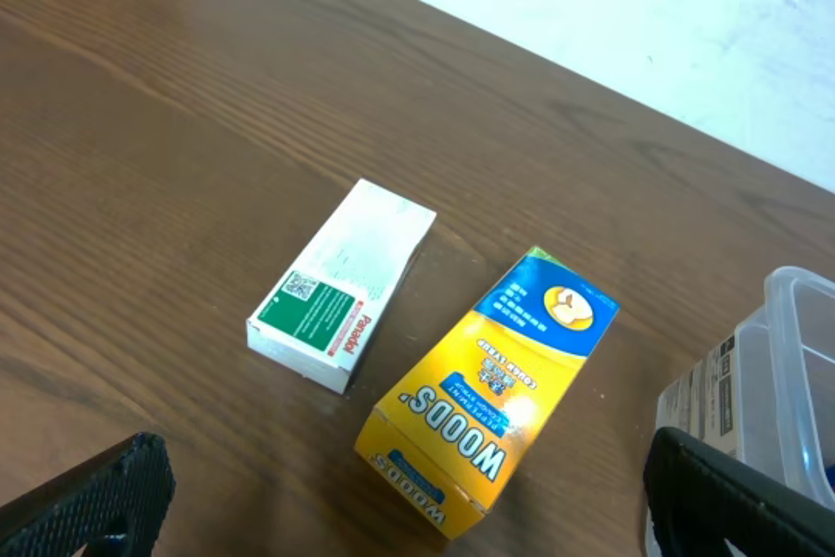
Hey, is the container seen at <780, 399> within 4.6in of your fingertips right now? no
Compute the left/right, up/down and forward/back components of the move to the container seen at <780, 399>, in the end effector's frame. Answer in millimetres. right 137mm, down 44mm, forward 69mm
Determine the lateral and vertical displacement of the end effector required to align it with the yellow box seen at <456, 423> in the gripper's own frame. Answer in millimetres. right 24mm, down 65mm
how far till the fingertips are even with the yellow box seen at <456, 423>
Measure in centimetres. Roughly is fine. 8cm
